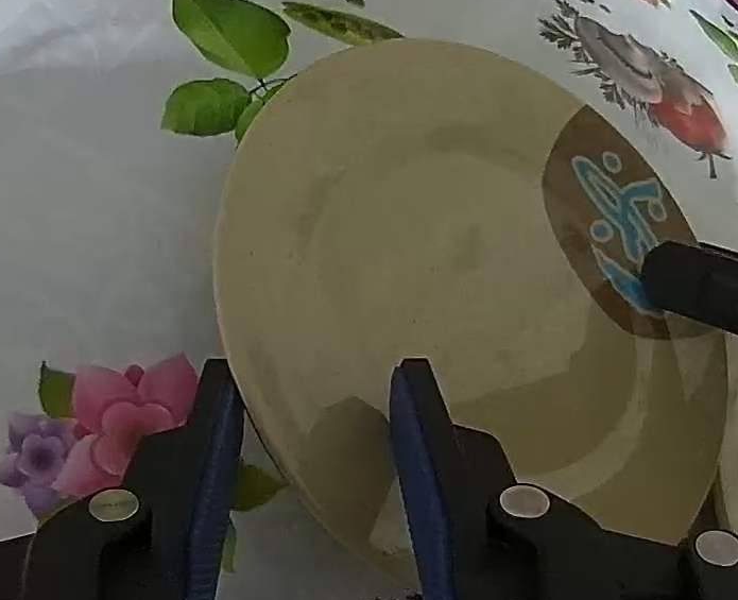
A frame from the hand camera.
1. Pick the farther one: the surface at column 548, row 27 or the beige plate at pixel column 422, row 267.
the surface at column 548, row 27
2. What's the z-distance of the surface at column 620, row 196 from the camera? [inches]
7.2 in
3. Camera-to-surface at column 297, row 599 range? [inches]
5.2 in
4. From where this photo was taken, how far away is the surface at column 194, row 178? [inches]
6.5 in
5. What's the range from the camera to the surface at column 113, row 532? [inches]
2.8 in
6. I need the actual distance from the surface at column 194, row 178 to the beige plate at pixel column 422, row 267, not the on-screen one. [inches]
2.5 in
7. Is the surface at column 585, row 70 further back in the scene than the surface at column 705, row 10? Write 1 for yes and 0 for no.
0
